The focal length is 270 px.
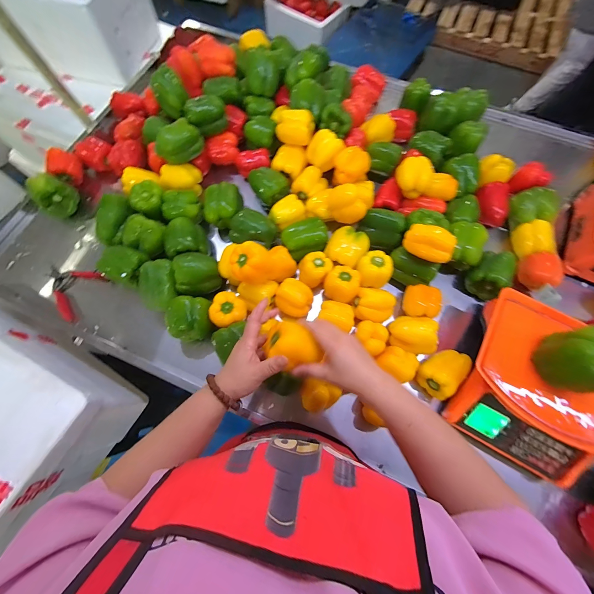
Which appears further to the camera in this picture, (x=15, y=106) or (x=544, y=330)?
(x=15, y=106)

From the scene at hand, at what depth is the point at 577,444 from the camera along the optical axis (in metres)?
0.505

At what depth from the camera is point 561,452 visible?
51.3 centimetres

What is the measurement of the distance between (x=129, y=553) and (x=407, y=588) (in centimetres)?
19.1

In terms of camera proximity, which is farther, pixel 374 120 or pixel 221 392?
pixel 374 120

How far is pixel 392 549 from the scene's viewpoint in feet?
0.667

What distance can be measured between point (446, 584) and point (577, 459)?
522 mm

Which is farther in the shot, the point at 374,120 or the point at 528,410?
the point at 374,120

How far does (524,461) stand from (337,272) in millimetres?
518

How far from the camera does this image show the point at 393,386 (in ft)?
1.189

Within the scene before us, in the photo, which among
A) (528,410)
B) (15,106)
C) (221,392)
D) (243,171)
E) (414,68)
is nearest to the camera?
(221,392)

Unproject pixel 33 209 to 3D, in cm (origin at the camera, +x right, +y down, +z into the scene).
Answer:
(-72.8, -24.1, 75.7)

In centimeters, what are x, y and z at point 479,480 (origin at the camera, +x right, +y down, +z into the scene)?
(21.1, 21.3, 31.7)

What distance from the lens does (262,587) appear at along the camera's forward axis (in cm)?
18.4

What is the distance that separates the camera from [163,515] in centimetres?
21.3

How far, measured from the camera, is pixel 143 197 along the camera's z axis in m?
0.663

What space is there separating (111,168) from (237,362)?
71.0 cm

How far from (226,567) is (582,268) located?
91.4 centimetres

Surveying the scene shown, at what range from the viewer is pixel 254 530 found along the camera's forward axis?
214mm

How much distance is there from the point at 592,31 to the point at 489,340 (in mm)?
2305

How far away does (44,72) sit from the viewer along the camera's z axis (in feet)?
2.336

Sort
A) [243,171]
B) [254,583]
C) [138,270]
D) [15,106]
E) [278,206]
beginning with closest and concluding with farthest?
[254,583] < [138,270] < [278,206] < [243,171] < [15,106]

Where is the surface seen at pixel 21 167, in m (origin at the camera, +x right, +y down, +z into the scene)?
(-1.392, -0.656, 1.386)
